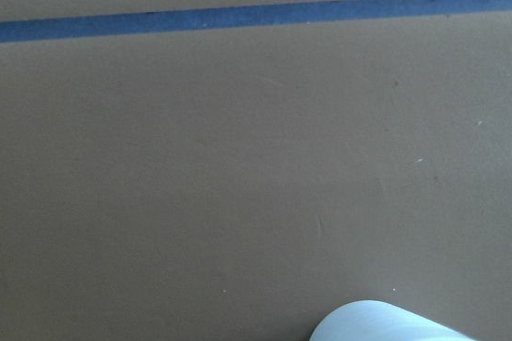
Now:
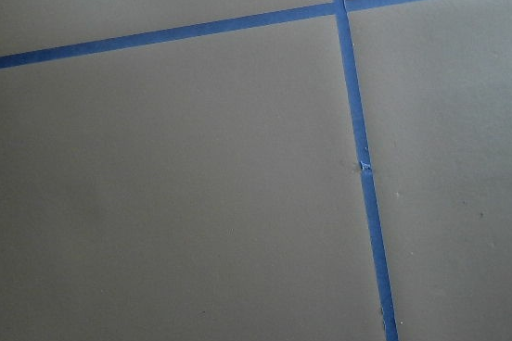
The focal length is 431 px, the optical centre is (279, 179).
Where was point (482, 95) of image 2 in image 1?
[171, 213]
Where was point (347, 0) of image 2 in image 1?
out of view
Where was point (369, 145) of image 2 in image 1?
out of view
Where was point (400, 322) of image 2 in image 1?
out of view
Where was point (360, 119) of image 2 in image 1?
out of view
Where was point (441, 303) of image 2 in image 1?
out of view
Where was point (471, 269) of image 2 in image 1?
out of view
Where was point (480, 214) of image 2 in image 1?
out of view
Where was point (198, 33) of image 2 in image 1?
out of view
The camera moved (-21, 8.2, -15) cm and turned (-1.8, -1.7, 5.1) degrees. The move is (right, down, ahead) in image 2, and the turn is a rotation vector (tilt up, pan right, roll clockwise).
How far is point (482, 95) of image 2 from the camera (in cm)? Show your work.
In image 1: (171, 213)
Lens distortion: small
Without the rotation = (171, 213) rotated by (1.8, 1.7, -5.1) degrees = (188, 208)
Parallax in x = 188 - 482 = -294 px
Pixels from centre = 188 - 279 = -91 px
Depth = (focal length × move right - pixels from centre × move ahead) / parallax = (431 × (-21) - (-91) × (-15)) / (-294) = (-9051 - 1365) / (-294) = -10416 / (-294) = 35.4 cm
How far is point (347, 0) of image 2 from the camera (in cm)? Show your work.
In image 1: out of view, so can't triangulate
Estimated depth ≈ 35.6 cm
